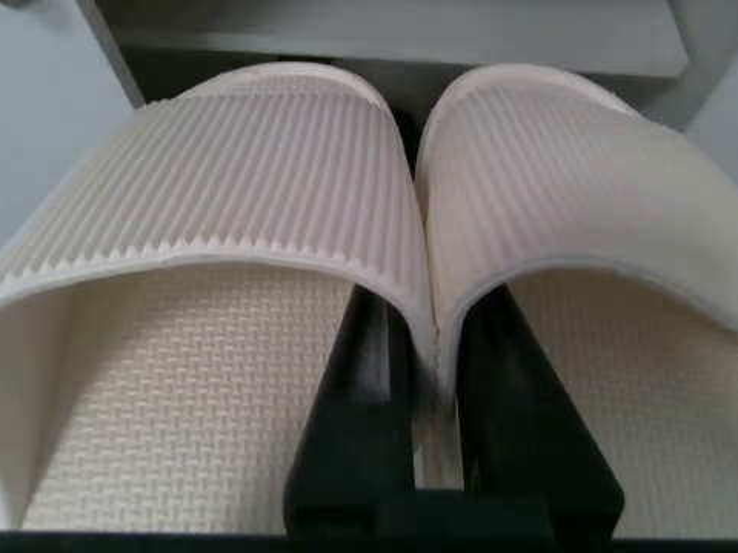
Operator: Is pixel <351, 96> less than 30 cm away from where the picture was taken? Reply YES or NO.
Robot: YES
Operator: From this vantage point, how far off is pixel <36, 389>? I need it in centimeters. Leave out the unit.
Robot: 13.2
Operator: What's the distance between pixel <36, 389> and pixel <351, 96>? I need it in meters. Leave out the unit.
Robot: 0.125
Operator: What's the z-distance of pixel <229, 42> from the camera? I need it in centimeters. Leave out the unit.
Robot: 27.6
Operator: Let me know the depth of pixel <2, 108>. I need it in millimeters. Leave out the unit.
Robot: 257
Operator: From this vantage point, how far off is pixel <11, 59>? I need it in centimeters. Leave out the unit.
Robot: 23.2
